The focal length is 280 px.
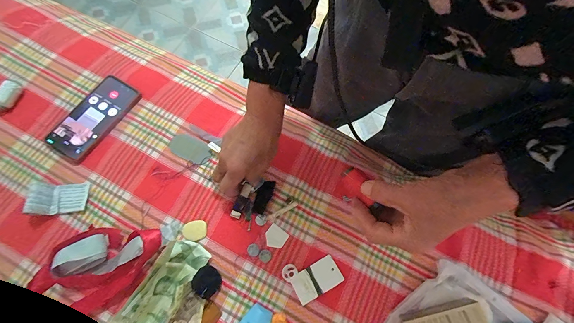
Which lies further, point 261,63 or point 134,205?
point 134,205

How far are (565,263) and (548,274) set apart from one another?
0.117 feet

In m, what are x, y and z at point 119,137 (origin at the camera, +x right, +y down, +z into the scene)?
(-0.293, -0.042, 0.491)

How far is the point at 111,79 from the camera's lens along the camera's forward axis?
0.527 m

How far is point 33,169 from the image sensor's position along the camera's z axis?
47.2 cm

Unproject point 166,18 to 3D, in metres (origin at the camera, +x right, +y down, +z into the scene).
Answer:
(-0.646, -0.767, 1.512)

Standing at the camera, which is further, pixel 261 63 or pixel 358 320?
pixel 358 320

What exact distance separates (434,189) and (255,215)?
0.888ft

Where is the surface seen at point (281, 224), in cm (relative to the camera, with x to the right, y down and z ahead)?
(-1.0, 10.0, 44.7)

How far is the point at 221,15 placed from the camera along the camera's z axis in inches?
61.32

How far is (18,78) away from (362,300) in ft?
2.359

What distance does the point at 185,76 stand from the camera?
57.3 centimetres

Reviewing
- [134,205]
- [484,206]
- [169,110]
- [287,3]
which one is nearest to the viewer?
[484,206]

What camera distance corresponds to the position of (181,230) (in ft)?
1.459

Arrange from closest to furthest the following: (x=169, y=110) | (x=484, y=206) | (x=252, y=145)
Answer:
1. (x=484, y=206)
2. (x=252, y=145)
3. (x=169, y=110)

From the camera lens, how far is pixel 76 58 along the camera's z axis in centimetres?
54.2

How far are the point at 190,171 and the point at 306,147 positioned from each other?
0.203 m

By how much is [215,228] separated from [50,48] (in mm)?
500

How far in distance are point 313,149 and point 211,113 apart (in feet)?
0.659

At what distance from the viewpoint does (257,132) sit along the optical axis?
1.246ft

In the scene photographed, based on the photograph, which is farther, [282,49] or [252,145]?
[252,145]

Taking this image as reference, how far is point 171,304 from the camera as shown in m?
0.401

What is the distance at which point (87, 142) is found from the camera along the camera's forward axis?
48.0 centimetres
